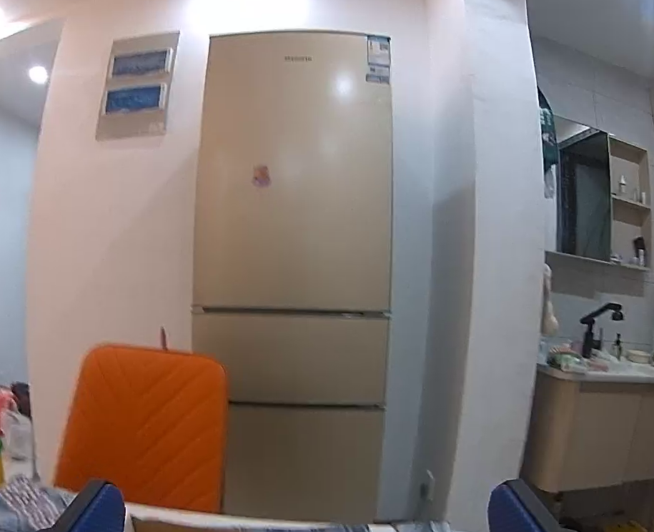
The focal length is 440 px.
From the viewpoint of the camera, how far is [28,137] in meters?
2.966

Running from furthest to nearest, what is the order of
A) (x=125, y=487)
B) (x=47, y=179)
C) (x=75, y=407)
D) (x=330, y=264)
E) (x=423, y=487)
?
(x=47, y=179)
(x=423, y=487)
(x=330, y=264)
(x=75, y=407)
(x=125, y=487)

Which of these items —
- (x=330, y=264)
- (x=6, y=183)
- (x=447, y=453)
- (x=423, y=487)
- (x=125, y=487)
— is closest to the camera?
(x=125, y=487)

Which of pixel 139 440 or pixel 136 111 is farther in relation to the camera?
pixel 136 111

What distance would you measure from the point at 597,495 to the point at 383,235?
5.518 ft

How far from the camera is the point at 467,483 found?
3.892 feet

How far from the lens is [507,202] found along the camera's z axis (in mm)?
1237

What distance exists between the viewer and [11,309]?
9.292ft

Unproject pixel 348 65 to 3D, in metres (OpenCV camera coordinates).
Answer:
(0.065, -0.577, 1.161)

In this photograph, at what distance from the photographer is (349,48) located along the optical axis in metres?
1.164

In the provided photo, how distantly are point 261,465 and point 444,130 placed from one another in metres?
1.289

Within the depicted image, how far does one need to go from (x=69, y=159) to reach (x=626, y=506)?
10.121ft

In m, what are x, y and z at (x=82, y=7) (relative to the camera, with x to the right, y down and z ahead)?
(-1.153, -1.364, 1.662)

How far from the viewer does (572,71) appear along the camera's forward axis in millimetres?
1743

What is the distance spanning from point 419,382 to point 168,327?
1.004 m

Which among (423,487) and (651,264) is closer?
(423,487)

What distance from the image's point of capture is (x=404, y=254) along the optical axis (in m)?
1.668

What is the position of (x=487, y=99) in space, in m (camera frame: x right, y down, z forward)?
(0.499, -0.541, 1.254)

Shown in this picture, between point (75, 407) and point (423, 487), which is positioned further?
point (423, 487)

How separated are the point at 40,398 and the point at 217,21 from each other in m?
1.823

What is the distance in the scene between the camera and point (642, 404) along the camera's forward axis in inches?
47.30

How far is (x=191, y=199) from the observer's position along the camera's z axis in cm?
163.3

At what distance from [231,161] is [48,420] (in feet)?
4.630
